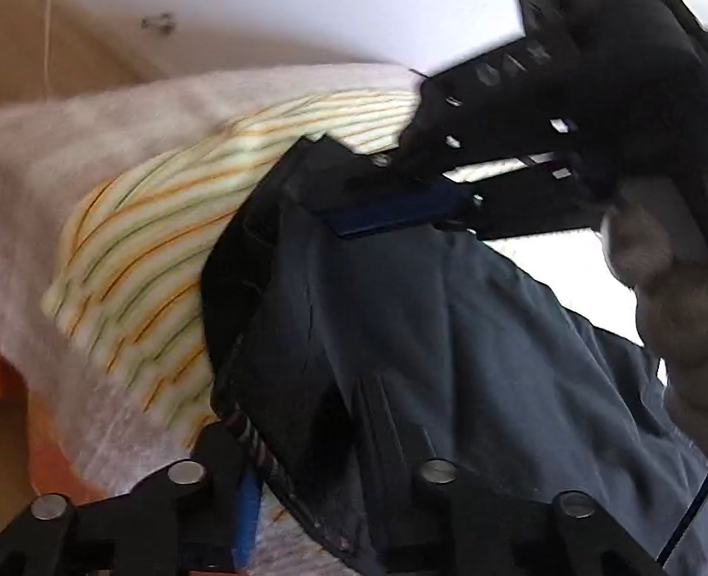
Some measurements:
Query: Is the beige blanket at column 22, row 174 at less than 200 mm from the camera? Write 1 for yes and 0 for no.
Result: 1
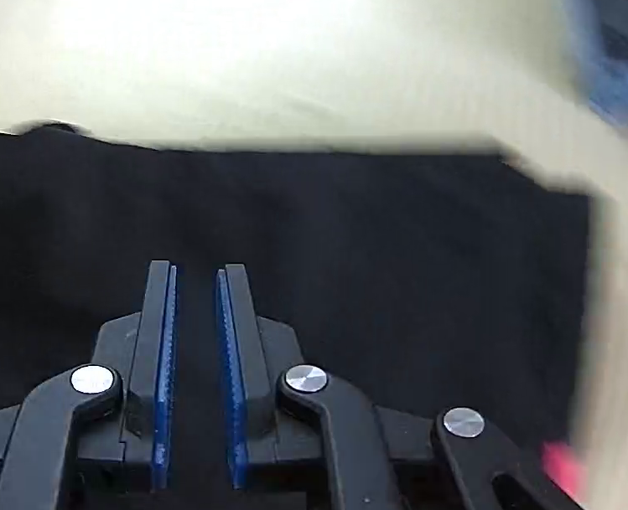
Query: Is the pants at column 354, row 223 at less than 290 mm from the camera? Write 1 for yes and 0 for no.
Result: 1
